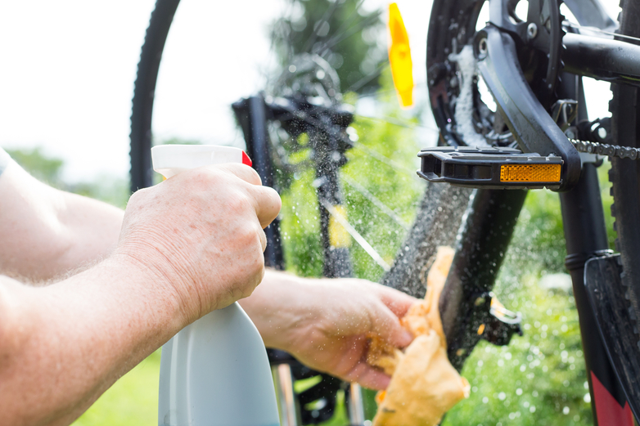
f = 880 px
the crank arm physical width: 3 cm
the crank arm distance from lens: 60 cm
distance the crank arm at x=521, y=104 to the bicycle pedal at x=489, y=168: 7 cm
